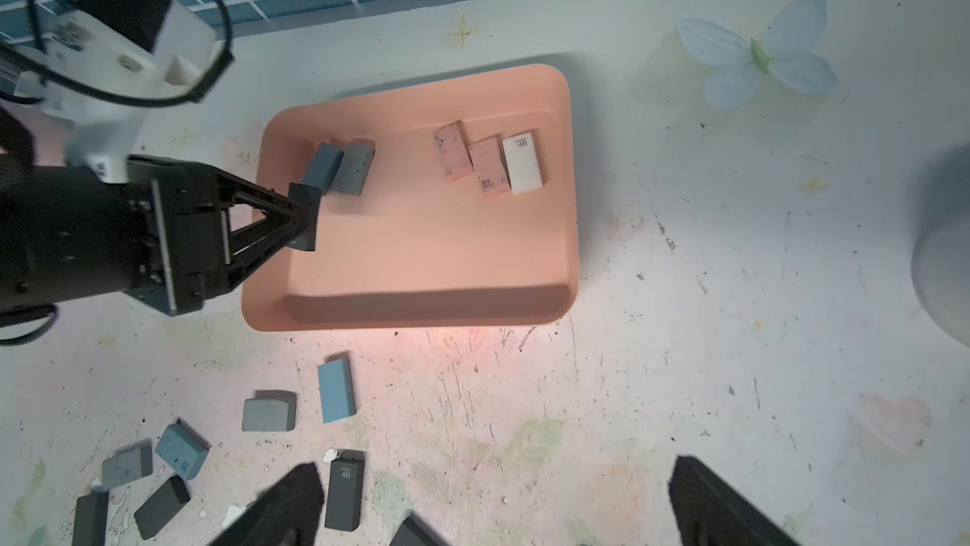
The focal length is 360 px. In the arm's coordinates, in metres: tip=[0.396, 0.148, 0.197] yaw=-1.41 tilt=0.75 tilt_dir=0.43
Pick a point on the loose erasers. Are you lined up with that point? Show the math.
Loose erasers: at (337, 389)
Where the gripper would land if lowered straight down: (546, 406)
Gap right in the image ≈ -0.170 m
Gap up in the image ≈ 0.008 m
Image right, in the arm's axes = (cos(yaw), sin(yaw)) = (cos(-1.41), sin(-1.41)) = (0.160, -0.987)
Image up, in the arm's axes = (-sin(yaw), cos(yaw)) = (0.987, 0.160)
Move = gap right × image right + gap up × image up = -0.170 × (0.160, -0.987) + 0.008 × (0.987, 0.160) = (-0.019, 0.169) m
Target = tip + move = (0.396, 0.148) + (-0.019, 0.169) = (0.377, 0.317) m
Length of the move = √((-0.019)² + 0.169²) = 0.170 m
Lined up (within 0.02 m)? 0.170 ≥ 0.02, so no
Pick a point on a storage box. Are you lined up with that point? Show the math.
Storage box: at (412, 315)
Where the gripper would land if lowered straight down: (546, 406)
Gap right in the image ≈ -0.110 m
Gap up in the image ≈ 0.064 m
Image right, in the arm's axes = (cos(yaw), sin(yaw)) = (cos(-1.41), sin(-1.41)) = (0.160, -0.987)
Image up, in the arm's axes = (-sin(yaw), cos(yaw)) = (0.987, 0.160)
Move = gap right × image right + gap up × image up = -0.110 × (0.160, -0.987) + 0.064 × (0.987, 0.160) = (0.046, 0.119) m
Target = tip + move = (0.396, 0.148) + (0.046, 0.119) = (0.442, 0.267) m
Length of the move = √(0.046² + 0.119²) = 0.128 m
Lined up (within 0.02 m)? 0.128 ≥ 0.02, so no
